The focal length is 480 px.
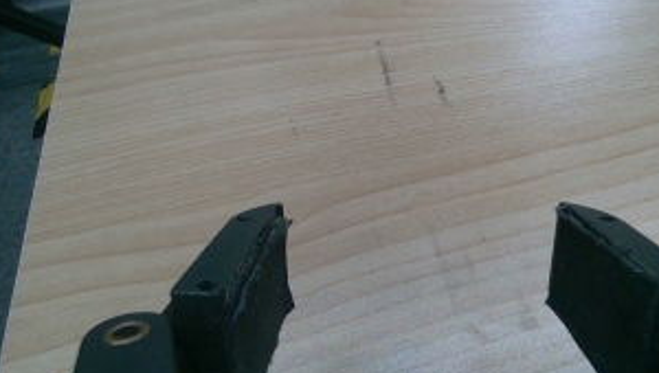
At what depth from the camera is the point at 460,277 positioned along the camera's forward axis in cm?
15.2

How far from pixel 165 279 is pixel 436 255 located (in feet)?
0.30

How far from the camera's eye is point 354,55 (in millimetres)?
220

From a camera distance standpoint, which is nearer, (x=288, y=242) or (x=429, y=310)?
(x=429, y=310)

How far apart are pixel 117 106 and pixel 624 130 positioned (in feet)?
0.70

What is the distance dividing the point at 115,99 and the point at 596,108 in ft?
0.68

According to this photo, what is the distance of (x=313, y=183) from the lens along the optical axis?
0.599ft

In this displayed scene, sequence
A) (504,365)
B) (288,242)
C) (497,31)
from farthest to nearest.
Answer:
(497,31) > (288,242) > (504,365)

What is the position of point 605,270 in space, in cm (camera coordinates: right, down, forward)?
(4.8, 1.5, 7.8)

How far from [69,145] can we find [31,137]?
118.4 centimetres

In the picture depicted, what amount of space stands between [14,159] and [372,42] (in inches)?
48.41

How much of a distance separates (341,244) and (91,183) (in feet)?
0.35

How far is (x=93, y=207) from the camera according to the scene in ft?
0.63

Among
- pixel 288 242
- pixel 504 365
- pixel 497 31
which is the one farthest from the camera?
pixel 497 31

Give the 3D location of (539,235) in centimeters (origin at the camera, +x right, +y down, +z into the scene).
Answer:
(7.2, 1.7, 15.6)

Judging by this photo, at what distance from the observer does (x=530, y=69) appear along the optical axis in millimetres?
200

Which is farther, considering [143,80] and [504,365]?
[143,80]

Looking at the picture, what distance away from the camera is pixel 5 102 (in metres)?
1.31

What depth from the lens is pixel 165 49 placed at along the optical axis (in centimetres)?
24.2

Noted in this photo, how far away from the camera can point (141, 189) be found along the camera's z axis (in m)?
0.19

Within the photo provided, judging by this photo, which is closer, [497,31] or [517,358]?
[517,358]

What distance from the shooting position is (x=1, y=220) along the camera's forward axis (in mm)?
1089

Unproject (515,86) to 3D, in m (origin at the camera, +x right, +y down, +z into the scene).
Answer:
(0.078, -0.042, 0.196)
